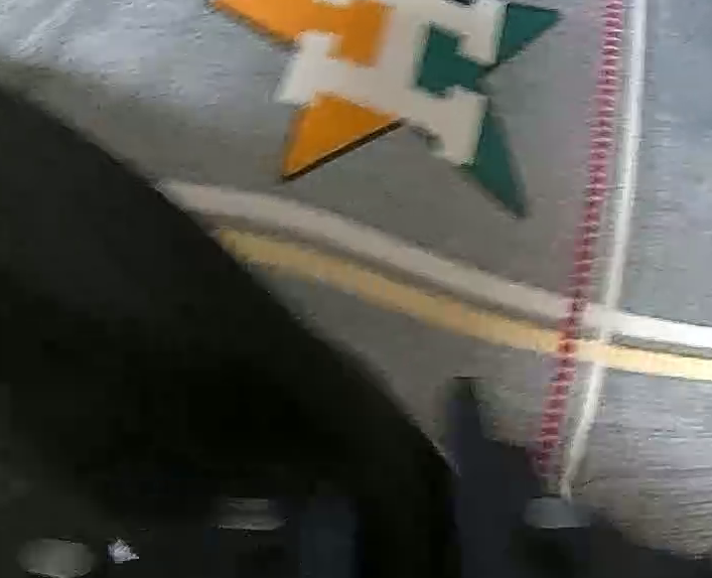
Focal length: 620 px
Operator: Tell me which of the point at (78, 575) and the point at (478, 101) sits nearer to the lens.
a) the point at (78, 575)
b) the point at (478, 101)
Robot: a
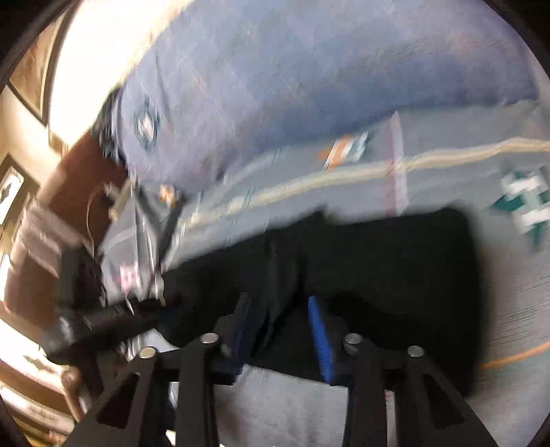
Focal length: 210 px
Operator: Tell me which of the point at (384, 156) and the point at (216, 354) sits nearer to the lens.
a) the point at (216, 354)
b) the point at (384, 156)
Robot: a
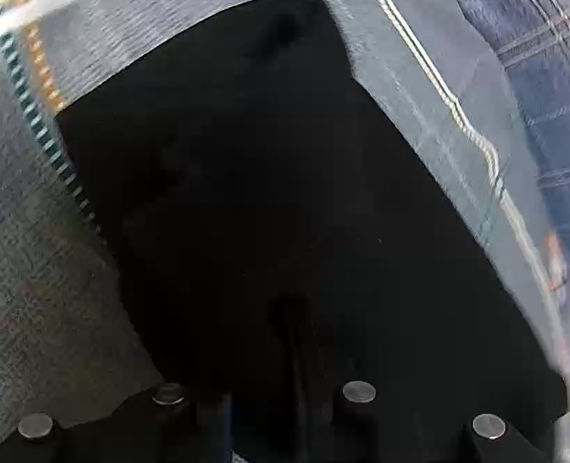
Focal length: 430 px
Operator: Tell me which of the point at (482, 142) and the point at (559, 173) sits nearer to the lens.
a) the point at (482, 142)
b) the point at (559, 173)
Robot: a
